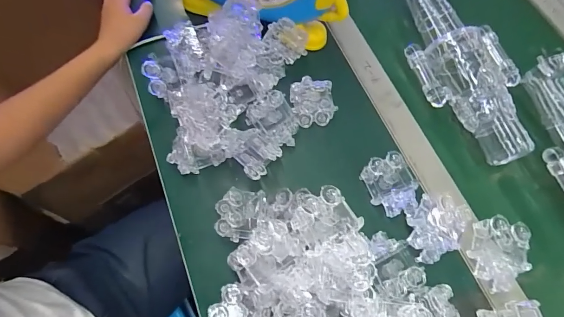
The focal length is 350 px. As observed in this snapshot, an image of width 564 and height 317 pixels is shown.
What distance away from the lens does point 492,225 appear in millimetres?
387

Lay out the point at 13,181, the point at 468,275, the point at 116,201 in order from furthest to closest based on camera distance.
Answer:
1. the point at 116,201
2. the point at 13,181
3. the point at 468,275

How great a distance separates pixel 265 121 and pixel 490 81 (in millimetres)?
287

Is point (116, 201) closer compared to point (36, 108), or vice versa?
point (36, 108)

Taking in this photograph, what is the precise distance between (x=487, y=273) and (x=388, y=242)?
0.363ft

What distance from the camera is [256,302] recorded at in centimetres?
34.1

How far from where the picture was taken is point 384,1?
1.920ft

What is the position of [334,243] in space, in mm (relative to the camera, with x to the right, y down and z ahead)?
(51, 83, 340)

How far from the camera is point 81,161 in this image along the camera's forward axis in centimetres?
67.3

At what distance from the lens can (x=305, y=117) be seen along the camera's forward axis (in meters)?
0.465

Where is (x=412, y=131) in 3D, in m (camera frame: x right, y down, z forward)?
(0.174, -0.036, 0.464)

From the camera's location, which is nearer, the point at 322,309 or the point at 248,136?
the point at 322,309

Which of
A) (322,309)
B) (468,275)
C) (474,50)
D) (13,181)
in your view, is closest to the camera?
(322,309)

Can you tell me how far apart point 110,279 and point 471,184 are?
54.7 cm

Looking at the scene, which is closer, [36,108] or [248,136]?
[248,136]

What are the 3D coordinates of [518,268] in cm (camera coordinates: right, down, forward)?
(25.2, 11.7, 37.2)

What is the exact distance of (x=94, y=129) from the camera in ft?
3.491

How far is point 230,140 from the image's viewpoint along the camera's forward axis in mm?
408

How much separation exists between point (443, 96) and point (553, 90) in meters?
0.135

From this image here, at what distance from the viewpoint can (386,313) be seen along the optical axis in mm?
343

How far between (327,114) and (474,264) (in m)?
0.250

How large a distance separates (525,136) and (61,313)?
61.6 centimetres

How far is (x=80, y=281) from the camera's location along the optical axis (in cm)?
50.3
